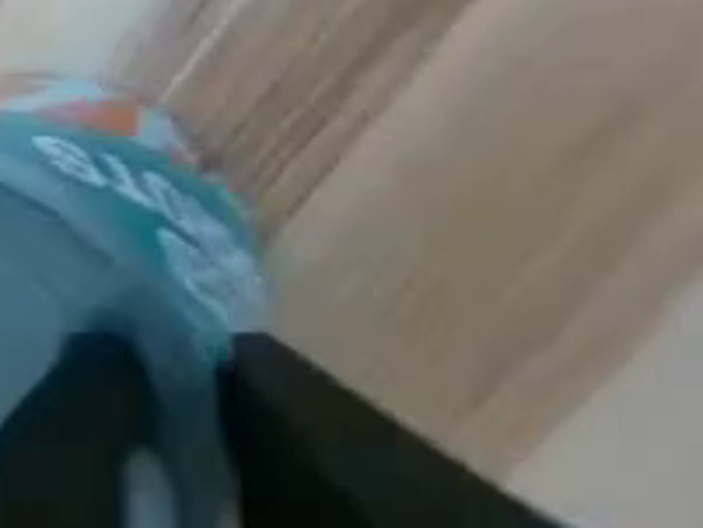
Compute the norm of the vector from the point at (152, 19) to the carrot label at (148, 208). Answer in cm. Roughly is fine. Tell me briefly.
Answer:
5 cm or so.
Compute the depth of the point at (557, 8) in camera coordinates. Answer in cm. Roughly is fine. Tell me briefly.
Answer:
Estimated at 15 cm.
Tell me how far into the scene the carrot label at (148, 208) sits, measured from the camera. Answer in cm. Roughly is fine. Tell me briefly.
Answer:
Approximately 11 cm.
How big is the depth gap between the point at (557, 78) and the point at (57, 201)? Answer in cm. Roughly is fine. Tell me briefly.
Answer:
By about 5 cm.
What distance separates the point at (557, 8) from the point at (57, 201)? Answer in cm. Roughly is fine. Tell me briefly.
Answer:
My estimate is 8 cm.
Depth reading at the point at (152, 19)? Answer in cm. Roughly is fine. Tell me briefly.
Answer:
The point at (152, 19) sits about 15 cm away.
